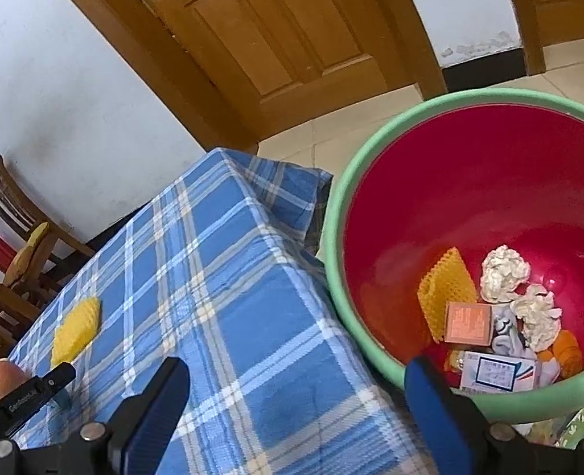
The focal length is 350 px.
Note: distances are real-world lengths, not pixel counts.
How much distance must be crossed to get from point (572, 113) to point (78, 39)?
1477 mm

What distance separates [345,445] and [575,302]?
34.4 centimetres

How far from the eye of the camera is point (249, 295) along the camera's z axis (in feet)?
0.710

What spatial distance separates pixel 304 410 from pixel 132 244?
30.1 cm

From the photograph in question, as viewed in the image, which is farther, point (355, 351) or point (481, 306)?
point (481, 306)

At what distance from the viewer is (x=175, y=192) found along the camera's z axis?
397 mm

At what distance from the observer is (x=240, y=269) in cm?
23.7

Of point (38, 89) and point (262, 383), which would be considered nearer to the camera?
point (262, 383)

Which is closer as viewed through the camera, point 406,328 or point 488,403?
point 488,403

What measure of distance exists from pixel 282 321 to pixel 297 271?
35 mm

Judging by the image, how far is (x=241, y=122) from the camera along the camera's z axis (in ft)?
5.104

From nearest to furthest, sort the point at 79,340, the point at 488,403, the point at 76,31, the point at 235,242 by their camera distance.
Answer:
the point at 488,403 → the point at 235,242 → the point at 79,340 → the point at 76,31

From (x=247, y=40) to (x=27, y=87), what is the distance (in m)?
1.005

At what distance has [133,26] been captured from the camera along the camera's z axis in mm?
1040

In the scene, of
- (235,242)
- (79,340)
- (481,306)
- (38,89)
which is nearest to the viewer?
(235,242)

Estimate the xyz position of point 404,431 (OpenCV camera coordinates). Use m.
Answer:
(0.047, 0.080, 0.125)

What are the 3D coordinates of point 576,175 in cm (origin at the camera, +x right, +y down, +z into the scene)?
(23.7, -5.9, 21.9)

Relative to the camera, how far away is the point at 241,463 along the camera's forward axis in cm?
14.5

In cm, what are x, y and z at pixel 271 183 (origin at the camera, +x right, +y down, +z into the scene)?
(-2.7, -7.1, 45.5)

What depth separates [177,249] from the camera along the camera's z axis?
1.007ft

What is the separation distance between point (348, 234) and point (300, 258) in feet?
0.136

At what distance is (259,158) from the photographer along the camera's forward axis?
1.514 feet

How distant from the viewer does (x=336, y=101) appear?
145.0 centimetres
